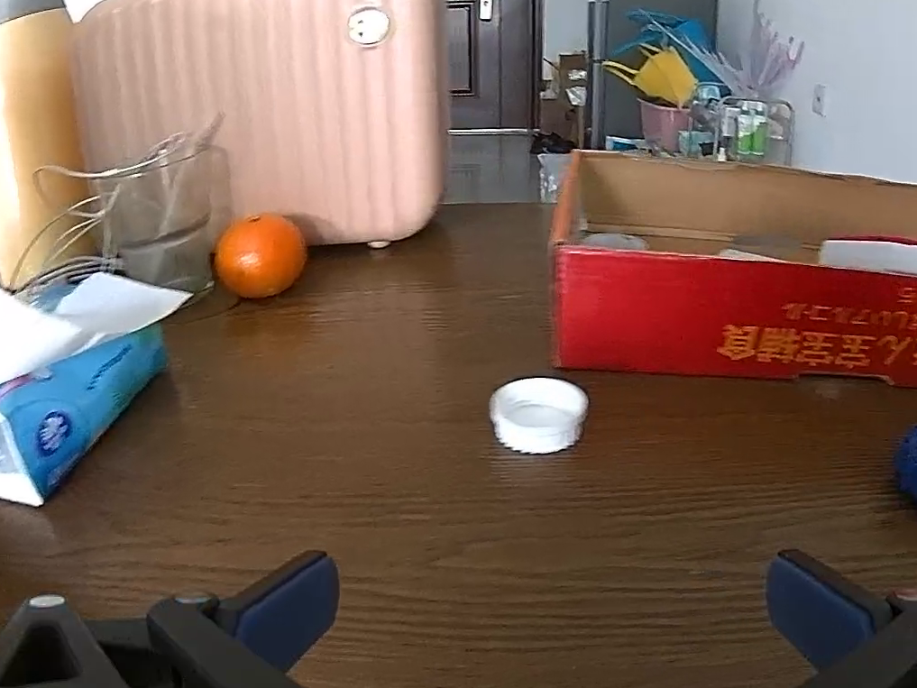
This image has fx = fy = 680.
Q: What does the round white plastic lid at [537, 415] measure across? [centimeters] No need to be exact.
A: 4 centimeters
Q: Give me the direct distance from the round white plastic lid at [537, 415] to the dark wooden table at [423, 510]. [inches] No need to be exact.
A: 3 inches
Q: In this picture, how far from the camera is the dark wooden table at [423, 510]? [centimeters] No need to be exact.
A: 27 centimeters
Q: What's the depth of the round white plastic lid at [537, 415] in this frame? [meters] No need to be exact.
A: 0.30 meters
